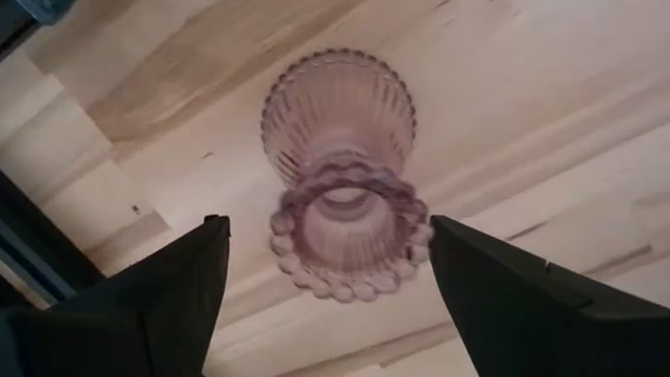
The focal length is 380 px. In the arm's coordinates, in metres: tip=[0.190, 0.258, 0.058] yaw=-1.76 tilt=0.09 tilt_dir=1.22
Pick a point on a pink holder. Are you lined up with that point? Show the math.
Pink holder: pixel (350, 230)
Going straight down, the gripper lands at: (333, 215)
Error right in the image ≈ 0.006 m
Error up in the image ≈ -0.005 m
Image right, in the arm's axes = (cos(yaw), sin(yaw)) = (cos(-1.76), sin(-1.76)) = (-0.188, -0.982)
Image up, in the arm's axes = (-sin(yaw), cos(yaw)) = (0.982, -0.188)
Move = error right × image right + error up × image up = 0.006 × (-0.188, -0.982) + (-0.005) × (0.982, -0.188) = (-0.006, -0.005) m
New position = tip + move = (0.190, 0.258) + (-0.006, -0.005) = (0.184, 0.253) m
Distance to move = √((-0.006)² + (-0.005)²) = 0.008 m
Lined up (within 0.02 m)? 0.008 < 0.02, so yes
